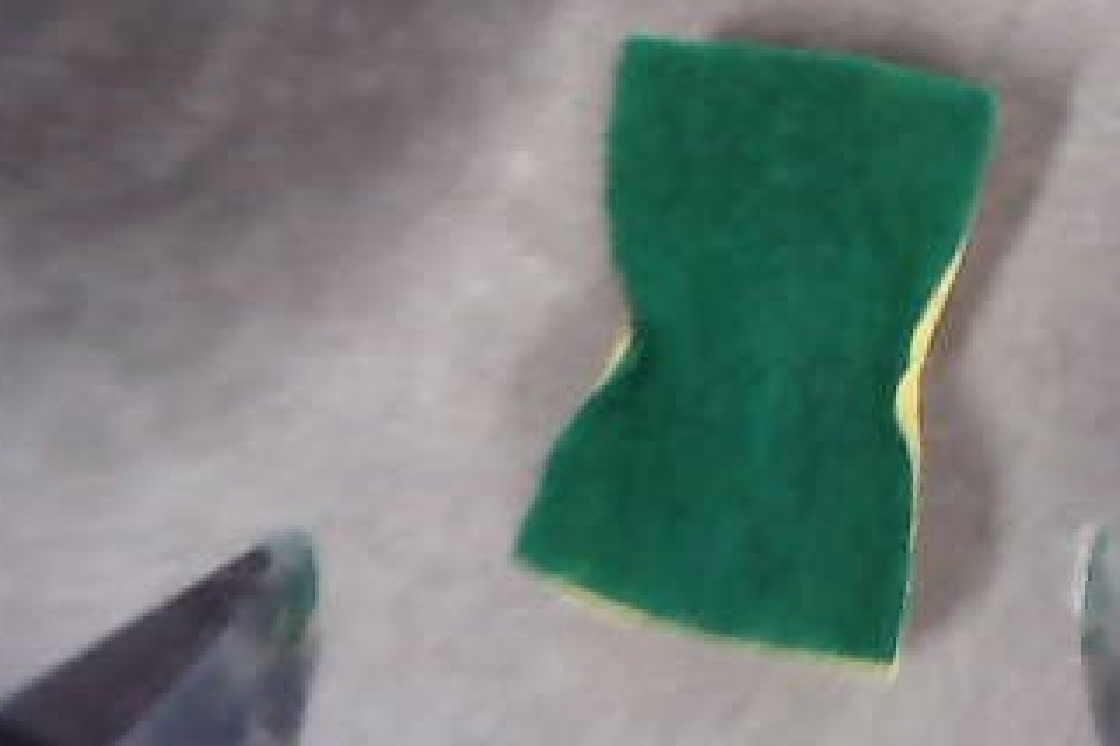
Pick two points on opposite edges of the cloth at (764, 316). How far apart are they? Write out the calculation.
Real size ≈ 9.8 cm
Edges: (701, 632), (817, 52)
Size in the image = sqrt((817 - 701)^2 + (632 - 52)^2) = 591 px
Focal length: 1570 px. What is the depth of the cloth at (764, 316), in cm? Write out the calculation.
Depth = focal length * real size / size in the image = 1570 * 9.8 / 591 = 26.0 cm
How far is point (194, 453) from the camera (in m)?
0.316
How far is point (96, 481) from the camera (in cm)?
31.9
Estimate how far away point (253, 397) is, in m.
0.315
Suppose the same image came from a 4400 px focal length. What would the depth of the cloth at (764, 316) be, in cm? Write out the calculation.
Depth = focal length * real size / size in the image = 4400 * 9.8 / 591 = 73.0 cm
